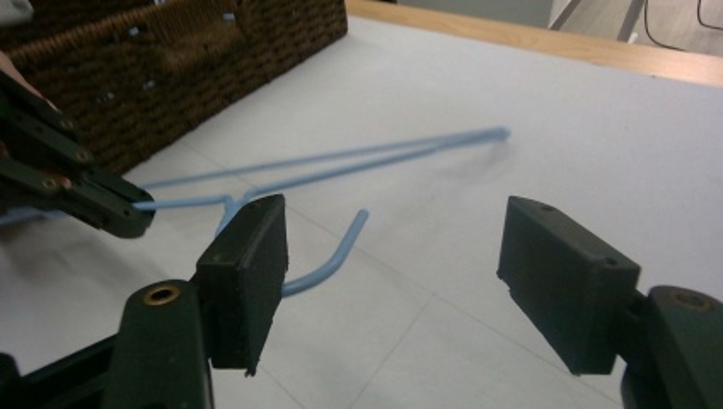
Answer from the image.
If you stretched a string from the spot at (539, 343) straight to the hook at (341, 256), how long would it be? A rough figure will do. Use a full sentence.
Measured point to point, the spot at (539, 343) and the hook at (341, 256) are 5 inches apart.
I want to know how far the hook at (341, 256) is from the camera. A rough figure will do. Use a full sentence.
The camera depth at the hook at (341, 256) is 9 inches.
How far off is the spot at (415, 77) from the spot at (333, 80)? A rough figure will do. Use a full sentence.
The spot at (415, 77) lies at a distance from the spot at (333, 80) of about 3 inches.
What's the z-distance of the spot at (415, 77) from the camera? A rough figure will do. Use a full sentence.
The range from the camera to the spot at (415, 77) is 15 inches.
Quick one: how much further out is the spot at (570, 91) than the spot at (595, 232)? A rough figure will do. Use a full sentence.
Relative to the spot at (595, 232), the spot at (570, 91) is further back by 4 inches.
